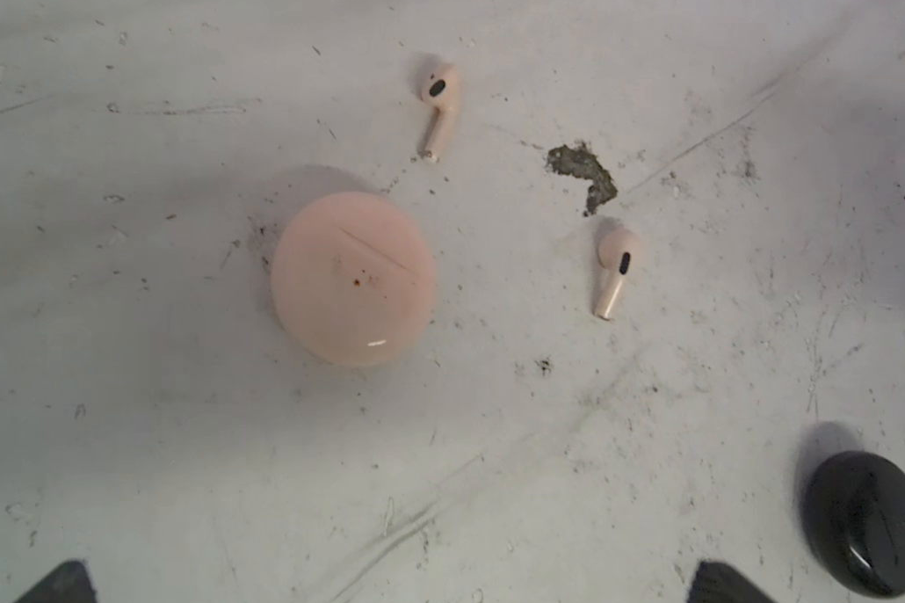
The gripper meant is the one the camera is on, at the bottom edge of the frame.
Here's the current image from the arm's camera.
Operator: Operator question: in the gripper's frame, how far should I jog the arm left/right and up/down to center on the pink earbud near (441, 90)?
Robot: right 0.5 inches and up 1.8 inches
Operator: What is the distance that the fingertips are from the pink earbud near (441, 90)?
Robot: 6.0 inches
